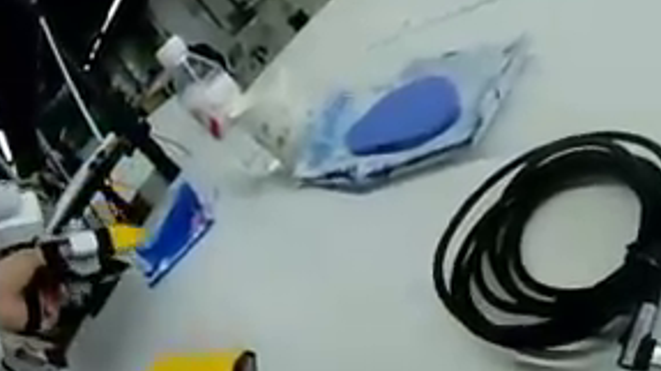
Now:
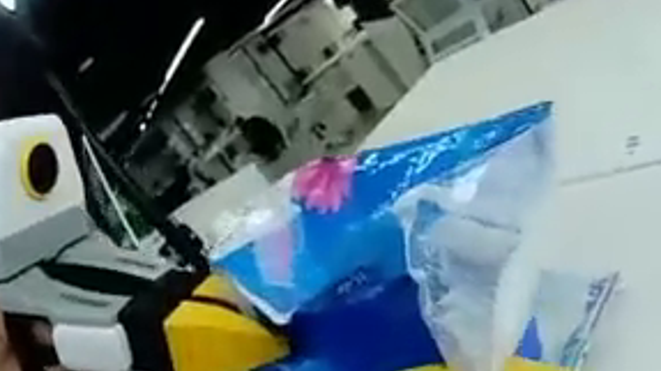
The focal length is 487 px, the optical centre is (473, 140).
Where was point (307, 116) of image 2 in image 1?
[248, 41]
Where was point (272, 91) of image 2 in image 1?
[214, 22]
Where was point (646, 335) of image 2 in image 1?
[554, 79]
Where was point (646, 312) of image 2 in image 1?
[554, 65]
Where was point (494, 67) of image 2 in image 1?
out of view
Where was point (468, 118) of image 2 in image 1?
out of view
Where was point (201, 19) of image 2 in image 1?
out of view
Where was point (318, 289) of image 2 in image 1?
moved
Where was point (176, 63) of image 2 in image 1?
out of view
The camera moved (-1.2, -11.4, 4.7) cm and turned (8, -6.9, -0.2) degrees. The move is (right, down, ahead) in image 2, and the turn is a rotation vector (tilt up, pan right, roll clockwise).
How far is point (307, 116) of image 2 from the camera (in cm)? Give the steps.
In image 1: (248, 41)
Lens distortion: too large to triangulate
Estimated depth ≈ 496.2 cm
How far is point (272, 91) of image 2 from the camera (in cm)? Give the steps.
In image 1: (214, 22)
Lens distortion: too large to triangulate
Estimated depth ≈ 516.9 cm
